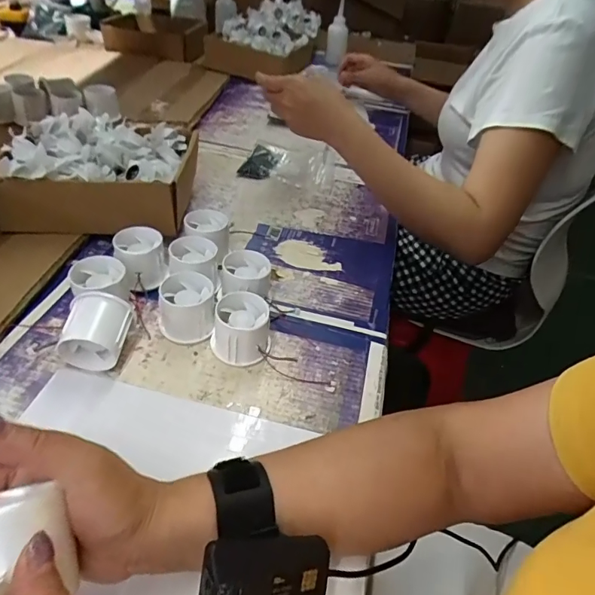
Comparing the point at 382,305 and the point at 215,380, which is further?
the point at 382,305

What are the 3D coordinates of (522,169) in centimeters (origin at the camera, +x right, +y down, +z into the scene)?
(28.6, -16.3, 56.2)

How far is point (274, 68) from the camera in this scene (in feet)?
3.37

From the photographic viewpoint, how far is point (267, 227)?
0.62 meters

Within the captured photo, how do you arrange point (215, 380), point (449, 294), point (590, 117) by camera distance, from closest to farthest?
point (215, 380) < point (590, 117) < point (449, 294)

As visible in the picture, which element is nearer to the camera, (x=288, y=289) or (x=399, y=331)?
(x=288, y=289)

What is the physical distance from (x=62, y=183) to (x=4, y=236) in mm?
118

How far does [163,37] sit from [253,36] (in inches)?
8.94

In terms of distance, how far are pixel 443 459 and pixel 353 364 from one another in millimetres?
150

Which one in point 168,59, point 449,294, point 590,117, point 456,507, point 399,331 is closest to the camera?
point 456,507

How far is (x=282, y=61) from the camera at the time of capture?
3.311ft

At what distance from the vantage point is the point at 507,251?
28.75 inches

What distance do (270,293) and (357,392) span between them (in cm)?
15.7

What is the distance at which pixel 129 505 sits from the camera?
0.24 meters

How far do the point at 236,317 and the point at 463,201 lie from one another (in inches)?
13.50

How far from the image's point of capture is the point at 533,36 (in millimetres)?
542

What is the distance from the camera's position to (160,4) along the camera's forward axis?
1.30 metres

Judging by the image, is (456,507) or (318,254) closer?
(456,507)

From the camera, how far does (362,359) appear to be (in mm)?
450

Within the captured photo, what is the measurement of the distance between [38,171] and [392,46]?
1.57 m

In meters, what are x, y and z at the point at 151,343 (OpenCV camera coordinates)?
(-0.145, 0.045, 0.435)

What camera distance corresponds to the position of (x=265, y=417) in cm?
39.2

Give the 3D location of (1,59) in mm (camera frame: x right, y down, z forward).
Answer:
(-698, -561, 1039)
